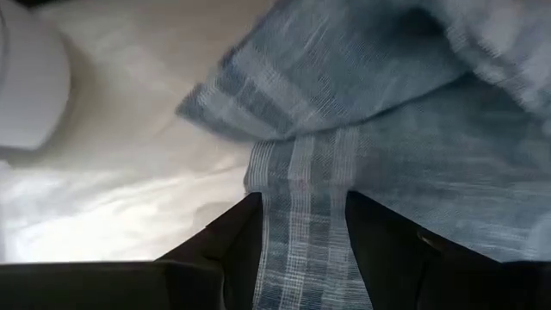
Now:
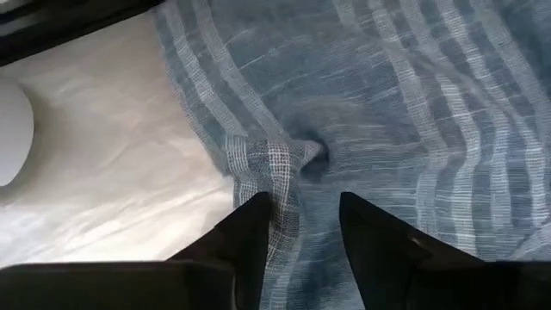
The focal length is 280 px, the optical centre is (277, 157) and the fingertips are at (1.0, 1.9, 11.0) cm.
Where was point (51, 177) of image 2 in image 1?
[81, 144]
